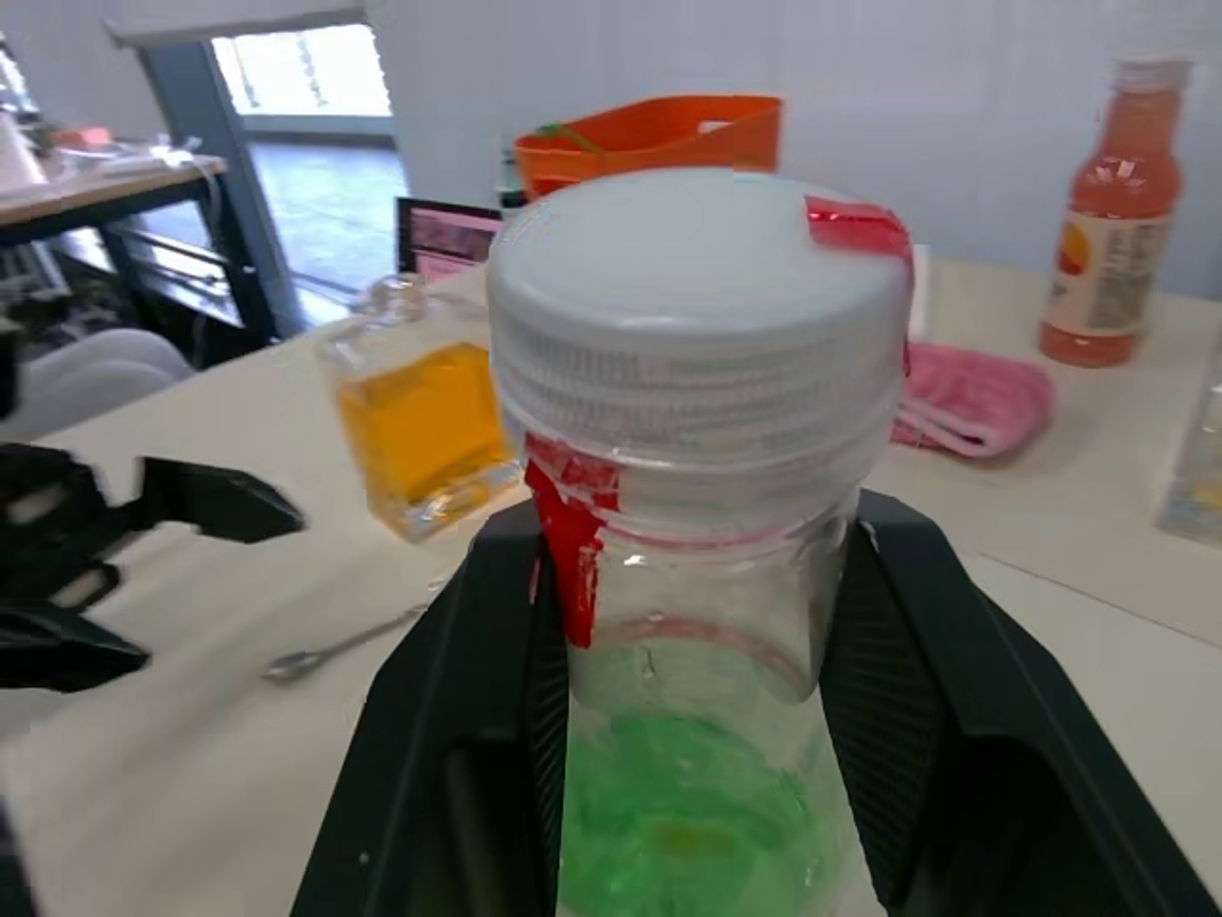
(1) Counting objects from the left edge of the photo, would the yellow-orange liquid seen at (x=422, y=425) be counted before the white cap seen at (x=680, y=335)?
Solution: Yes.
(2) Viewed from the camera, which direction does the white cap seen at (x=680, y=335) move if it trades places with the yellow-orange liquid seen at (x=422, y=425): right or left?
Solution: Left.
